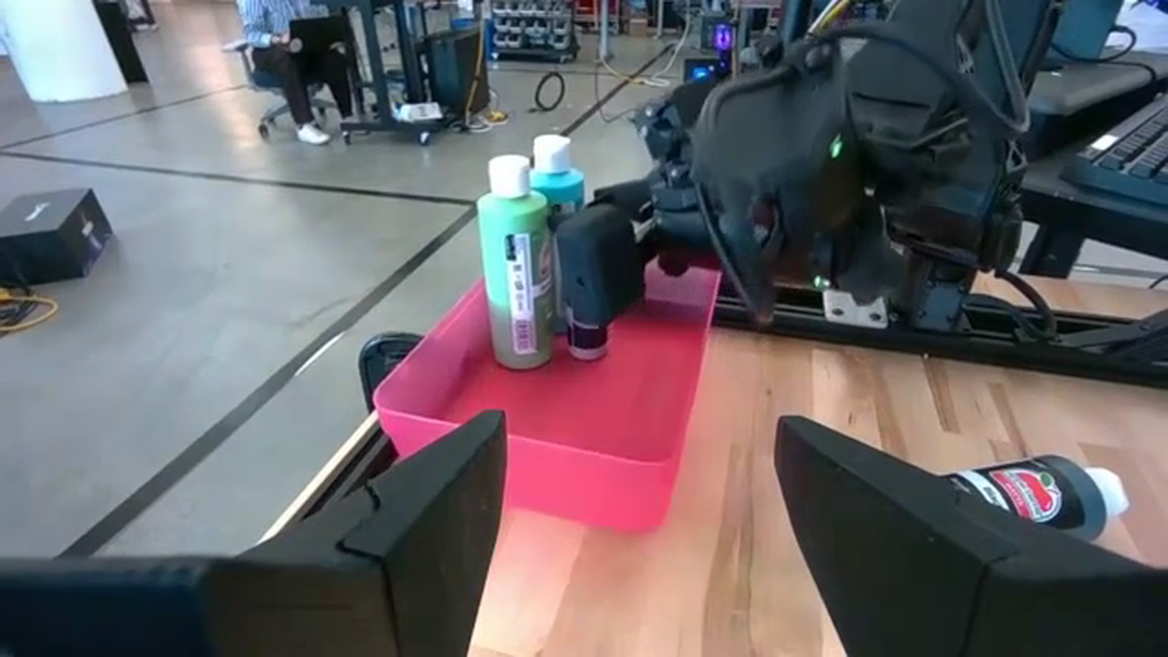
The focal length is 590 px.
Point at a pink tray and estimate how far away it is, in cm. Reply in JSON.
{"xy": [597, 413], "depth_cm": 43.4}
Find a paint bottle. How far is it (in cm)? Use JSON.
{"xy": [513, 208], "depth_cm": 40.6}
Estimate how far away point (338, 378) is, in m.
1.821
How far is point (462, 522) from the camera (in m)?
0.081
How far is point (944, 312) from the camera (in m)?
0.474
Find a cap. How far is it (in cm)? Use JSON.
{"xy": [508, 170], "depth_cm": 40.2}
